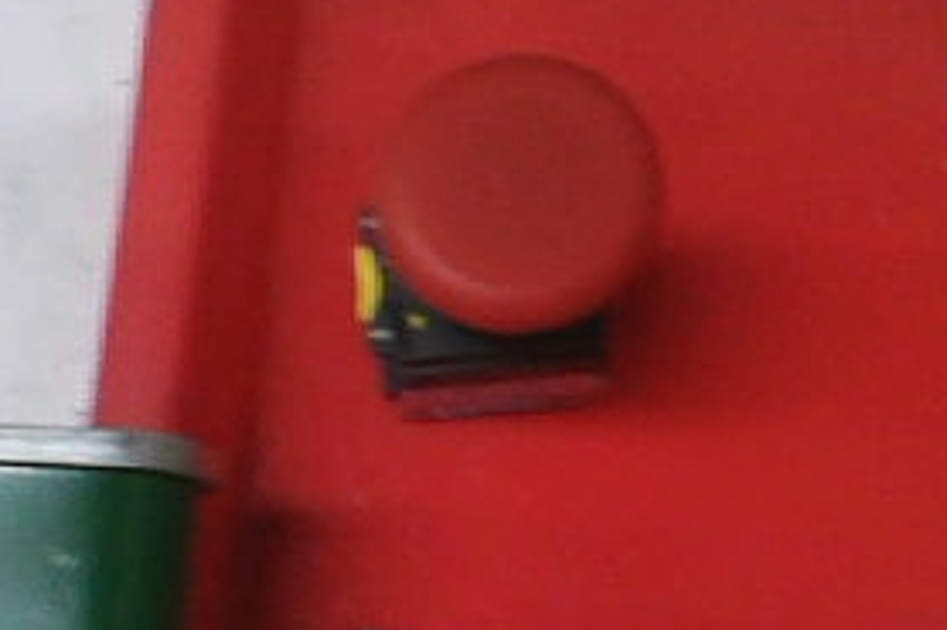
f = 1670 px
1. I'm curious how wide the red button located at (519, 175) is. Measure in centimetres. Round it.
4 cm
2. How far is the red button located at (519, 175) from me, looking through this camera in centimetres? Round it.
22 cm
